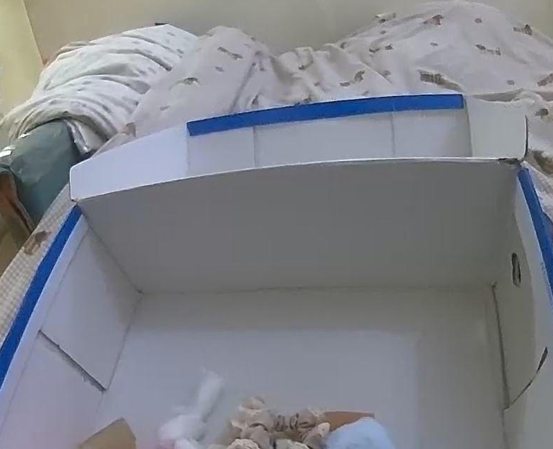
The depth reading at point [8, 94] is 298 centimeters.
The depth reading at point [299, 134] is 52 centimeters.
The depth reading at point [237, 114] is 54 centimeters.
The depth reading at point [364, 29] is 140 centimeters.
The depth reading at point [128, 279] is 40 centimeters.
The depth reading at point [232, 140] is 54 centimeters.
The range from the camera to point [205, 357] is 34 centimeters.
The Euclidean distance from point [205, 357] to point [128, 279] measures 12 centimeters.
